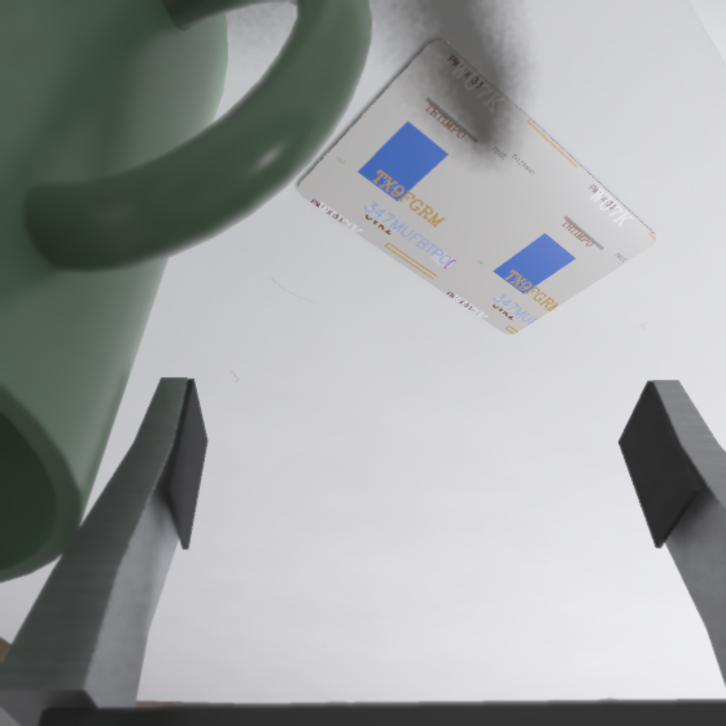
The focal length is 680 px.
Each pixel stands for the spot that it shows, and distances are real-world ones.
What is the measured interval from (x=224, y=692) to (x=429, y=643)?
224 millimetres

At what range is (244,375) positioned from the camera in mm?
241

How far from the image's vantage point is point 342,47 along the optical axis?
0.08m

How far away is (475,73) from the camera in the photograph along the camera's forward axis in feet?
0.50

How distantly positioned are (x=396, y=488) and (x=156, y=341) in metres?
0.13

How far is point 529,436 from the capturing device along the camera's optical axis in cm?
26.4

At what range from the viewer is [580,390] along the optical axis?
24.1 cm

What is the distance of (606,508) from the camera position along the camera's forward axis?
0.31 meters

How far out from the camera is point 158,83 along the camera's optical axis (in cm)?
10.7

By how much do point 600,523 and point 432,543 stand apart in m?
0.08

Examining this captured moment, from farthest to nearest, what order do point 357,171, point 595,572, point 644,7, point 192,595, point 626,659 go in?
point 626,659
point 192,595
point 595,572
point 357,171
point 644,7

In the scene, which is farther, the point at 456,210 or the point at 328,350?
the point at 328,350

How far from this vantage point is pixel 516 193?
0.579ft

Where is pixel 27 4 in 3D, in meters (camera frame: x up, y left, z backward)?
(0.044, 0.041, -0.084)

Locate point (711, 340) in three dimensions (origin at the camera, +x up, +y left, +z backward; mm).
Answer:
(7, -112, -218)

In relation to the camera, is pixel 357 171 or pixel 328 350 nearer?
pixel 357 171

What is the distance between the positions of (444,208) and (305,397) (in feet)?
0.32
